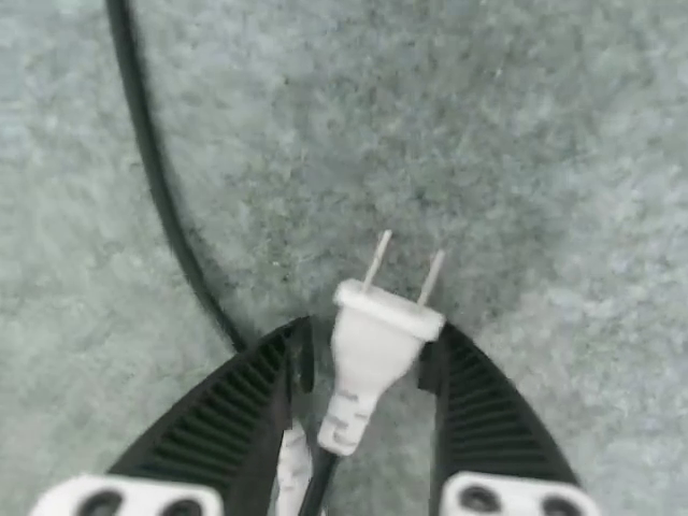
What distance is the spot at pixel (511, 431) from the camera at? -> roughly 9.2 centimetres
If I'm looking through this camera, how far away is the spot at pixel (590, 389)? -> roughly 14.7 centimetres
How long would a straight line from the spot at pixel (590, 389) to the spot at pixel (37, 23) be? -> roughly 18.4 centimetres
which is nearer, the spot at pixel (37, 23) or the spot at pixel (84, 297) -> the spot at pixel (37, 23)
Straight-line distance, the spot at pixel (657, 354) to the spot at pixel (245, 260)? -> roughly 12.3 centimetres
Estimate the distance from the camera to the spot at pixel (657, 354). -> roughly 14.4 centimetres
